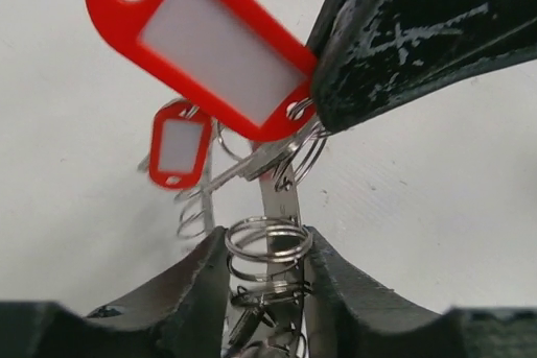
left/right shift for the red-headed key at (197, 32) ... 12 mm left
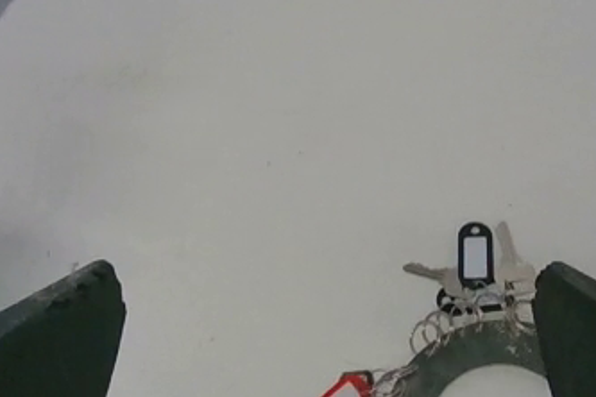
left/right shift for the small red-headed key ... 8 mm right
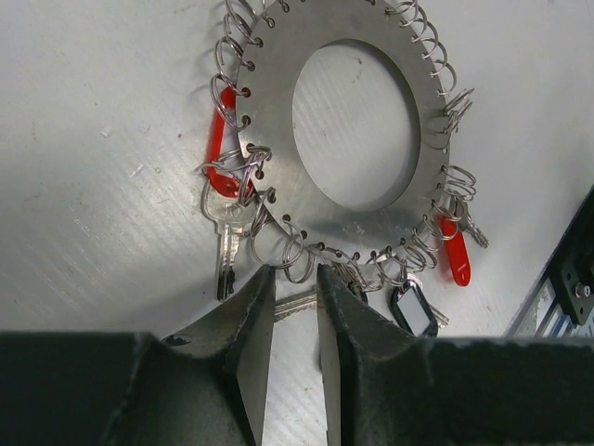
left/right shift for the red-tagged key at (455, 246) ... 96 mm right
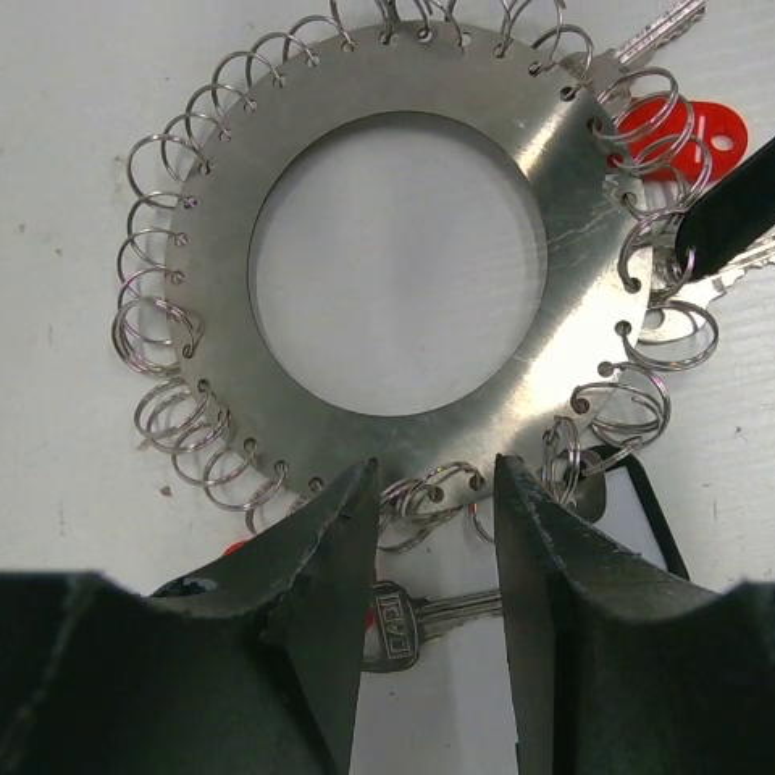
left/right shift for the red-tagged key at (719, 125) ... 75 mm right
